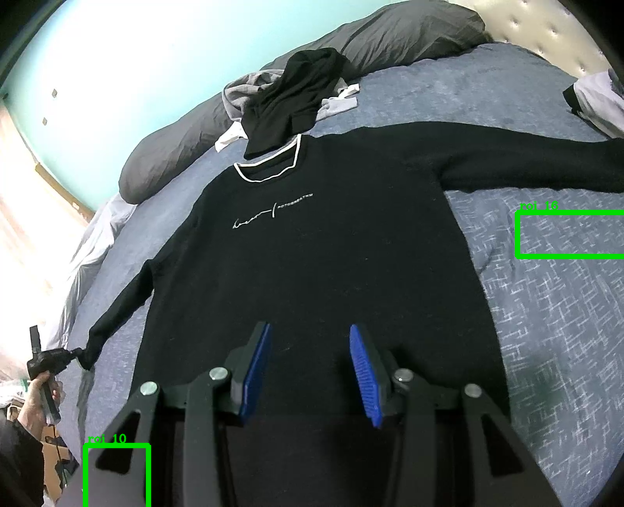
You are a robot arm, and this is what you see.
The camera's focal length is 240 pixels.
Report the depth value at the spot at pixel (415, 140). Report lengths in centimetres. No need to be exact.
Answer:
Seen from the camera, the spot at pixel (415, 140) lies at a depth of 26 centimetres.
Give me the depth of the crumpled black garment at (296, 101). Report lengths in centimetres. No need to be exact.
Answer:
The crumpled black garment at (296, 101) is at a depth of 53 centimetres.
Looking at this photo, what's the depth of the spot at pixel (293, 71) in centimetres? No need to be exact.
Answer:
Relative to the camera, the spot at pixel (293, 71) sits at a depth of 52 centimetres.
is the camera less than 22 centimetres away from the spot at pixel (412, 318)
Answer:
Yes
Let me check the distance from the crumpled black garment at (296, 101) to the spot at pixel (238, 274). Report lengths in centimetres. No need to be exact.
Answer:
The 3D distance between the crumpled black garment at (296, 101) and the spot at pixel (238, 274) comes to 52 centimetres.
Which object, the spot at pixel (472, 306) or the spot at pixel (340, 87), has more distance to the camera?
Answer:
Of the spot at pixel (472, 306) and the spot at pixel (340, 87), the more distant from the viewpoint is the spot at pixel (340, 87).
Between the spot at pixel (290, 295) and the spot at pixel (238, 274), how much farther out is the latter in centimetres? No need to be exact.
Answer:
Along the optical axis, the spot at pixel (238, 274) lies beyond the spot at pixel (290, 295) by 5 centimetres.
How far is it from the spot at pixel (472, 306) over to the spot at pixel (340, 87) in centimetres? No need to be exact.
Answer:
A straight line from the spot at pixel (472, 306) to the spot at pixel (340, 87) would be 72 centimetres long.
